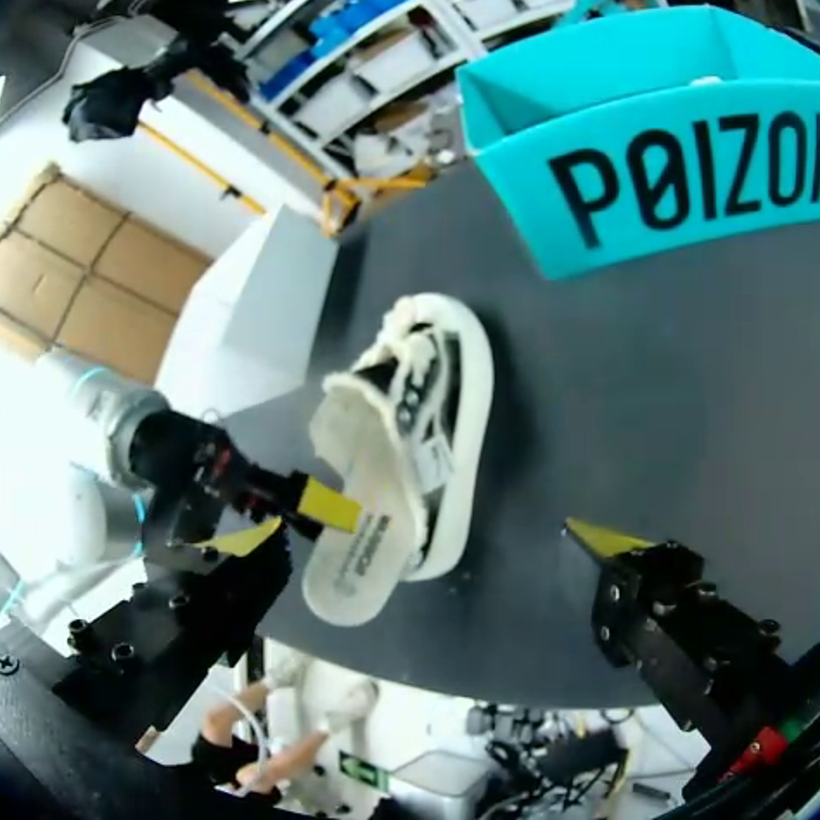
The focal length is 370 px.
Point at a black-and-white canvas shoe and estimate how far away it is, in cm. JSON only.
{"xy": [400, 421], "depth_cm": 24.6}
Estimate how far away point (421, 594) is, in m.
0.28
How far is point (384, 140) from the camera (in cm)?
200.0
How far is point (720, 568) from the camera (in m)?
0.16
